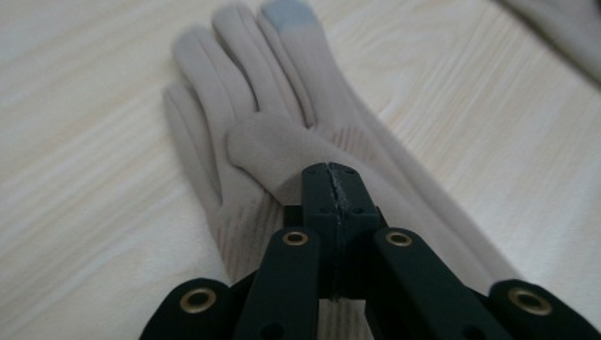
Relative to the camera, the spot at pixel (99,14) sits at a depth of 16.2 cm.
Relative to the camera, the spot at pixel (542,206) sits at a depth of 13.1 cm.
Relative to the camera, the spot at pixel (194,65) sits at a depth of 13.5 cm.
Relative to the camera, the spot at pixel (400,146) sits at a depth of 13.4 cm.
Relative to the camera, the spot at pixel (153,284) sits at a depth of 10.9 cm.
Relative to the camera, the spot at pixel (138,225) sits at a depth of 11.7 cm.
